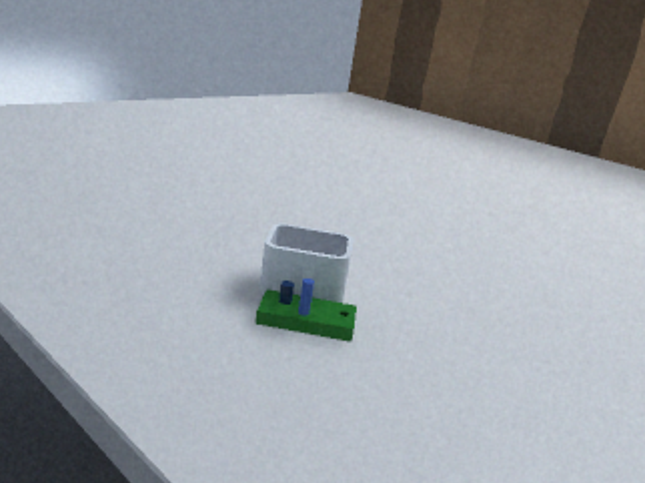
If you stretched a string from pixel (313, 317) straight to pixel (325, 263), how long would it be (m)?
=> Around 0.049 meters
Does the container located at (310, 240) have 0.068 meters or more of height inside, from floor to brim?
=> Nope
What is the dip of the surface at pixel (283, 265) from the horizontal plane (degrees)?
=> Around 90°
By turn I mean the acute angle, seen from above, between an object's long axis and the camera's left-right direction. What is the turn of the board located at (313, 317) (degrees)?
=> Around 6°
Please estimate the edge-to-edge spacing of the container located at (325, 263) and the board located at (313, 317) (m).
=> Around 0.005 meters
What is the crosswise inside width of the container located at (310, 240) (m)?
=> Around 0.050 meters
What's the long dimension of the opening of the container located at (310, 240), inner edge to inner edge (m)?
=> Around 0.064 meters
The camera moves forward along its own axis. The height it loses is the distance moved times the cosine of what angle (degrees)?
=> Around 68°
